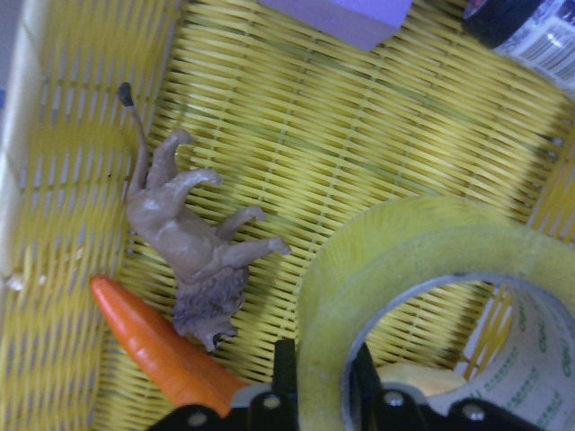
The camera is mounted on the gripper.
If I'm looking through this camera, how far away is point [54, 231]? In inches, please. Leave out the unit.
7.5
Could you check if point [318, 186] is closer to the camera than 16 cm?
no
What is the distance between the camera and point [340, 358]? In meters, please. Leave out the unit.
0.131
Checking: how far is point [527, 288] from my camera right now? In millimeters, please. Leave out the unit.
126
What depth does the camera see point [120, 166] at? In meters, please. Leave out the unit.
0.212
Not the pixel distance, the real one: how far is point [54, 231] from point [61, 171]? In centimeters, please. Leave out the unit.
2.8
